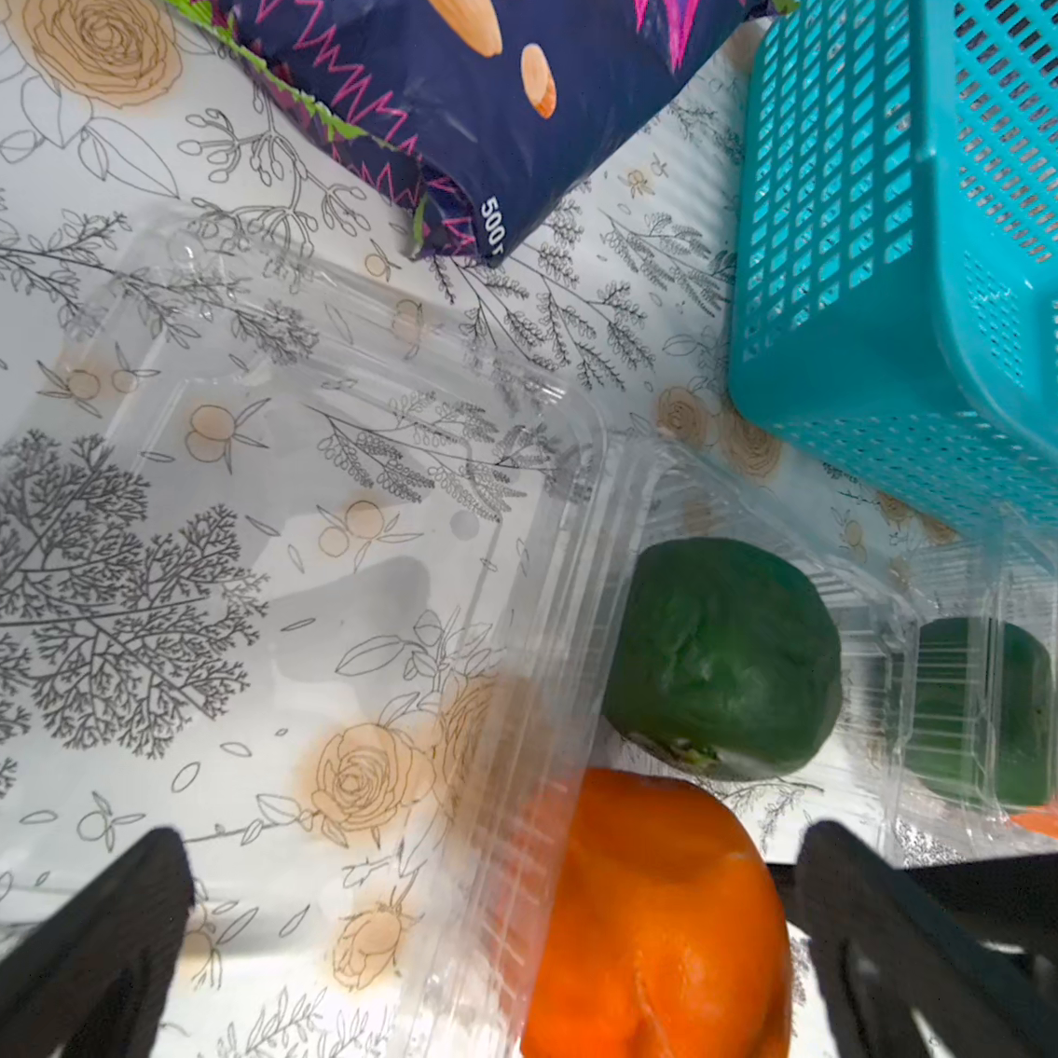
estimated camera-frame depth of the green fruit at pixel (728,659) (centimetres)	16.6
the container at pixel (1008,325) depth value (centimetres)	40.8
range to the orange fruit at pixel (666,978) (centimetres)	13.8
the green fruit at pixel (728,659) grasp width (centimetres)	6.2
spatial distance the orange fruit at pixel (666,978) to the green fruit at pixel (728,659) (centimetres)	7.0
